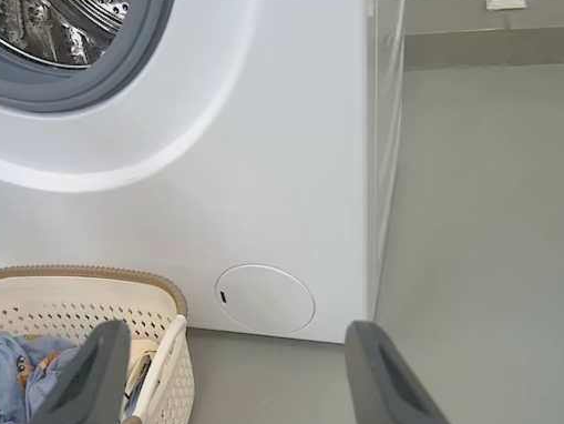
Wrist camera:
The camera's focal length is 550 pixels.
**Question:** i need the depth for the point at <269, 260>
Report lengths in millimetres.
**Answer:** It's 517 millimetres away.

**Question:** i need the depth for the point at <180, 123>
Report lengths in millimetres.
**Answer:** It's 462 millimetres away.

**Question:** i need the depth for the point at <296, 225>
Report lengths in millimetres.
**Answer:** It's 484 millimetres away.

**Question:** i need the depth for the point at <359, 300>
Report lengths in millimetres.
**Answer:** It's 523 millimetres away.

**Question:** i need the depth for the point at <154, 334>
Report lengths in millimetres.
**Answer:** It's 548 millimetres away.

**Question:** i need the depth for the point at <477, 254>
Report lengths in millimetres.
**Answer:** It's 685 millimetres away.

